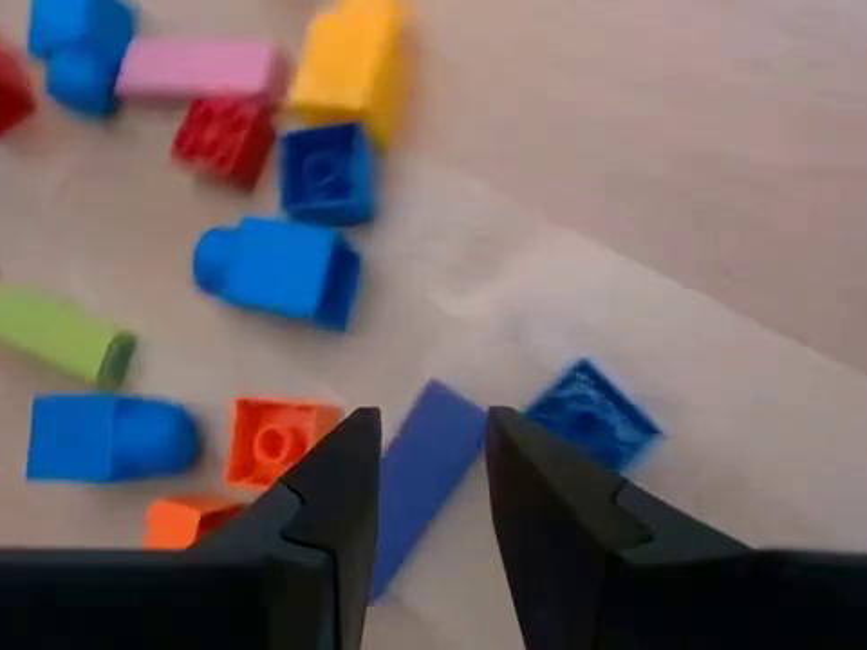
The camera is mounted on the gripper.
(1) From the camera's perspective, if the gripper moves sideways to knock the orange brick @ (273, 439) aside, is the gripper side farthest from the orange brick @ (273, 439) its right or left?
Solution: Right.
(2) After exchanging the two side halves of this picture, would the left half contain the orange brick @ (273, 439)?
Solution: No.
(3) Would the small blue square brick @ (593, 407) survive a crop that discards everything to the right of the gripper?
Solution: No.
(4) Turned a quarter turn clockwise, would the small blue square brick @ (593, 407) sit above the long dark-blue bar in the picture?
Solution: No.
